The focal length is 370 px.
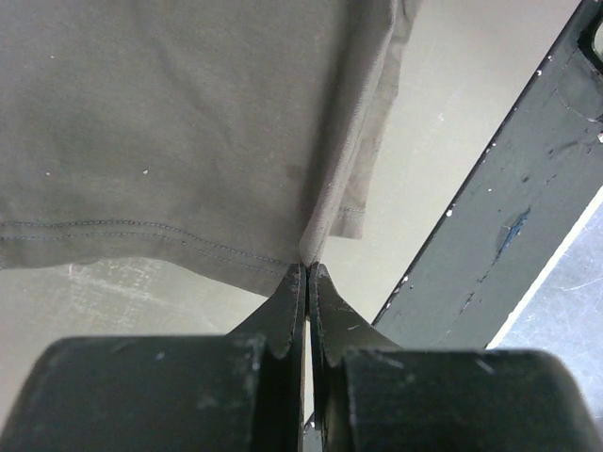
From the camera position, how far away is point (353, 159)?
0.21 meters

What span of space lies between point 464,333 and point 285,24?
258 millimetres

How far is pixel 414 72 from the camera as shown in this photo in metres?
0.20

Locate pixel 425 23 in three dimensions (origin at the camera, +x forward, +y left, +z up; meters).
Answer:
(0.193, -0.063, 0.108)

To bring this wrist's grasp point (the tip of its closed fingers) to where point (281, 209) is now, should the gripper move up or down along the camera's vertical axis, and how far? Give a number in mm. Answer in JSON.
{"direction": "up", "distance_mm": 28}

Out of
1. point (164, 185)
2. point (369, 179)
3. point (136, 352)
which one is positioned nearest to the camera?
point (136, 352)

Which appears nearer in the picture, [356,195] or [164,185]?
[164,185]

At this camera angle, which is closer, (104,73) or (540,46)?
(104,73)

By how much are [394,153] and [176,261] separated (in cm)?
13.7

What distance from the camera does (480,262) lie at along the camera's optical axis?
27.0 centimetres

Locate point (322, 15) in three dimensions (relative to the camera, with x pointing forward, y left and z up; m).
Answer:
(0.172, -0.008, 0.099)

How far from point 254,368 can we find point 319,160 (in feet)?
0.53

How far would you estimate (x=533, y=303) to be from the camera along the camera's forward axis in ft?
1.01

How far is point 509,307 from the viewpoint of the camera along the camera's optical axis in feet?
0.98

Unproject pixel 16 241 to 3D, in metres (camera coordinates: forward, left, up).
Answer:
(0.164, 0.131, -0.007)

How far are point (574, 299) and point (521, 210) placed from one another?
13.2 centimetres

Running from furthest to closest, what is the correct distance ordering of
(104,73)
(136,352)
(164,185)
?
(164,185)
(104,73)
(136,352)

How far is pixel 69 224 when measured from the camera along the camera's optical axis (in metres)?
0.17

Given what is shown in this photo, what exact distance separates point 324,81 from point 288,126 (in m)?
0.03

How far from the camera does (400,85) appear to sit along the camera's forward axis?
20.2cm

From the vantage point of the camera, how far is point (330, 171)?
0.19 metres

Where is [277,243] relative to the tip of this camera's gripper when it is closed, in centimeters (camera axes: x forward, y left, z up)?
(4.6, 1.6, 1.0)

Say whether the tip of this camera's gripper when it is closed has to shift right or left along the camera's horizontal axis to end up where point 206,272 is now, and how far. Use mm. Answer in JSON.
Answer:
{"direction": "left", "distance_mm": 55}

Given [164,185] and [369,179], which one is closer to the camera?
[164,185]

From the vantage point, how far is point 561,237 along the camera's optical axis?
0.29 metres

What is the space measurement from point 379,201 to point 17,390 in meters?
0.23

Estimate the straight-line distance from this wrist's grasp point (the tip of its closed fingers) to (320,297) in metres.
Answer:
0.04
